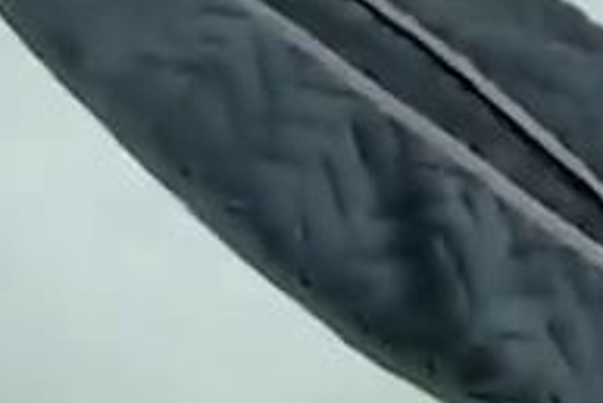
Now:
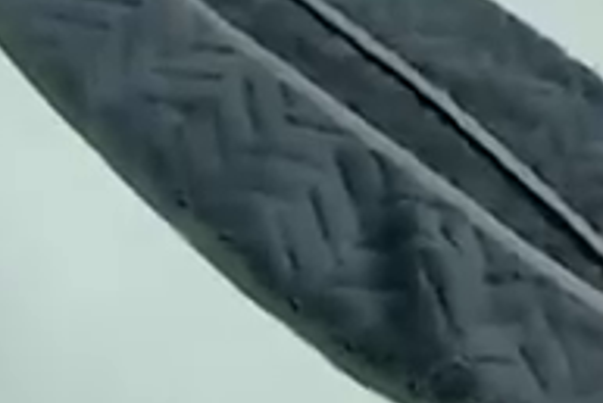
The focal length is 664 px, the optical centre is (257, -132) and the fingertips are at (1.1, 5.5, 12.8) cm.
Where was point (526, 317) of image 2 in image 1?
[552, 290]
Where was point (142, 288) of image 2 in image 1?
[144, 263]
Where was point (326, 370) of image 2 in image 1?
[339, 348]
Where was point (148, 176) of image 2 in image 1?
[152, 145]
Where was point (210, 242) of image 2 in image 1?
[218, 213]
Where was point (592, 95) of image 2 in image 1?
out of view
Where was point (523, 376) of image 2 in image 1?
[549, 354]
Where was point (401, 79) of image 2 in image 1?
[419, 44]
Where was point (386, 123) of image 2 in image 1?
[403, 89]
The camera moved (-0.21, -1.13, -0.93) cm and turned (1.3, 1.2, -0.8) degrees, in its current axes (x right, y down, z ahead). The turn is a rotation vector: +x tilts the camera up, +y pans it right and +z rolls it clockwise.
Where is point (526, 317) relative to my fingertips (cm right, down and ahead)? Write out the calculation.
In image 1: (552, 290)
Lens distortion: too large to triangulate
Depth by eye ≈ 17.2 cm
Right of the camera ≈ 9.1 cm
Down from the camera ≈ 15.1 cm
From the fingertips = (right, down, depth) - fingertips = (9.1, 15.1, 17.2) - (1.1, 5.5, 12.8) = (8.0, 9.6, 4.4) cm
Between the fingers? no
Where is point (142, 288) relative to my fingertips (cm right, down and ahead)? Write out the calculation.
In image 1: (144, 263)
Lens distortion: too large to triangulate
Depth by eye ≈ 16.9 cm
Right of the camera ≈ -3.5 cm
Down from the camera ≈ 12.7 cm
From the fingertips = (right, down, depth) - fingertips = (-3.5, 12.7, 16.9) - (1.1, 5.5, 12.8) = (-4.6, 7.2, 4.1) cm
Between the fingers? no
